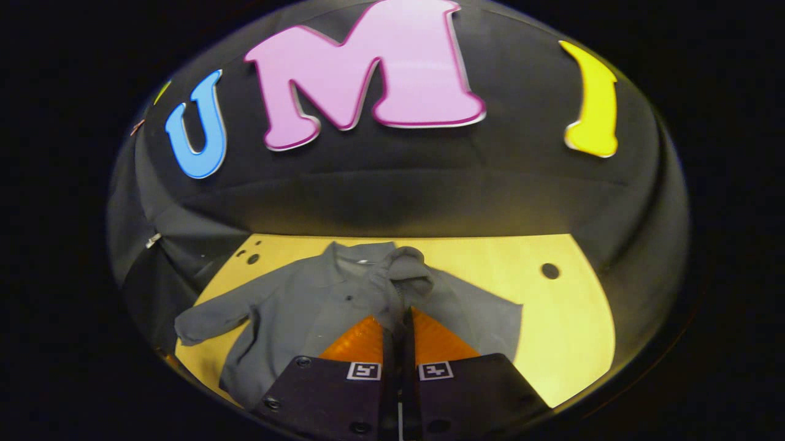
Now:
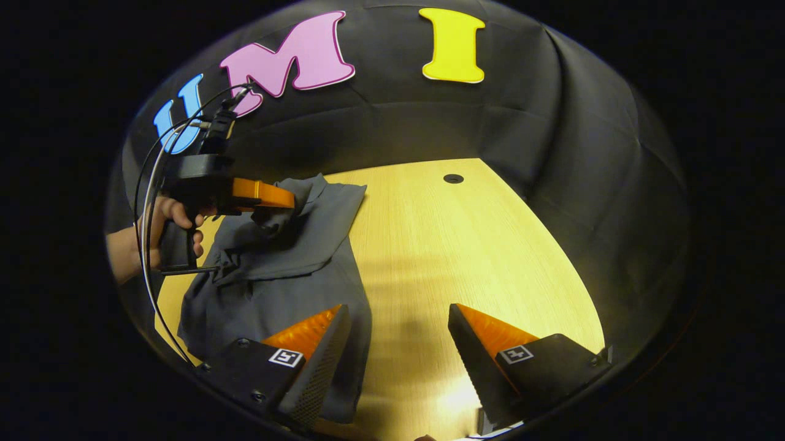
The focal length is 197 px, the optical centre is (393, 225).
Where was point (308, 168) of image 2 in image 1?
[380, 233]
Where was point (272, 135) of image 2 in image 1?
[334, 186]
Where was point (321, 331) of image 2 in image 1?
on the gripper
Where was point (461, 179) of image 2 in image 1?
[558, 272]
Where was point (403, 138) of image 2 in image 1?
[511, 214]
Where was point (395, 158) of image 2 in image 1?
[492, 234]
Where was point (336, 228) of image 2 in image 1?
hidden
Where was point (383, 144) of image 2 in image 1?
[486, 219]
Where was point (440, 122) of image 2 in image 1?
[556, 199]
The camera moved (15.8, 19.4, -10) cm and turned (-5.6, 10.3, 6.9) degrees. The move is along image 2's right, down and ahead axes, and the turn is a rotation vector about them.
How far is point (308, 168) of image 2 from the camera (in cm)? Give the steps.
Same point in image 1: (380, 233)
Lens distortion: too large to triangulate
Depth by eye ≈ 57.9 cm
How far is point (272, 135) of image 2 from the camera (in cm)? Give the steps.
Same point in image 1: (334, 186)
Lens distortion: too large to triangulate
Depth by eye ≈ 44.0 cm
